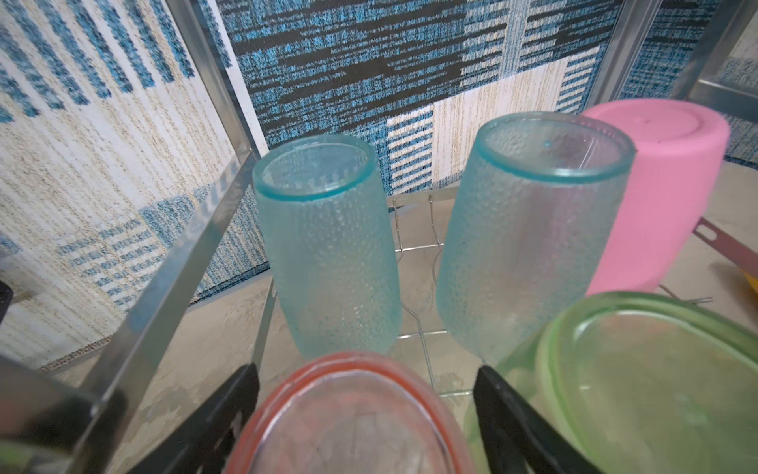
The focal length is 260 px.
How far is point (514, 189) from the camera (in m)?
0.11
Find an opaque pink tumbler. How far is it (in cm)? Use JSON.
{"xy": [677, 132], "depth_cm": 12.7}
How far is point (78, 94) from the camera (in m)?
0.19
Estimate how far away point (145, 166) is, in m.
0.23
